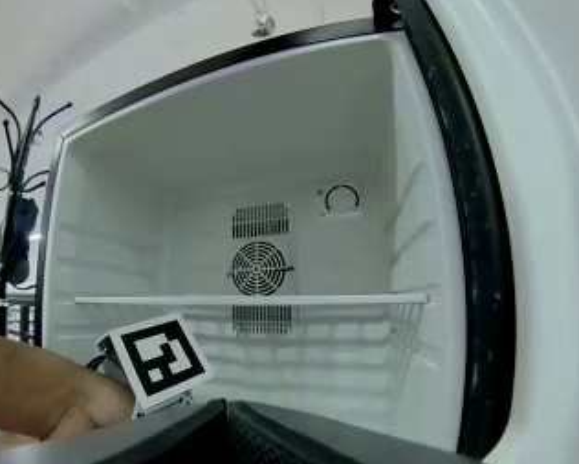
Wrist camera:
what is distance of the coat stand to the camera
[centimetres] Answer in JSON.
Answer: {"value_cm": 67.0}
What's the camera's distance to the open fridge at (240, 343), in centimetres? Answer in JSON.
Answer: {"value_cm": 38.2}
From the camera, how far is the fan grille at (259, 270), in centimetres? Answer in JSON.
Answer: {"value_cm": 39.1}
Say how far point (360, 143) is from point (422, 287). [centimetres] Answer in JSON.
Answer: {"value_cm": 19.2}
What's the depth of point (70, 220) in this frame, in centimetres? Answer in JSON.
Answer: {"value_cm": 27.4}
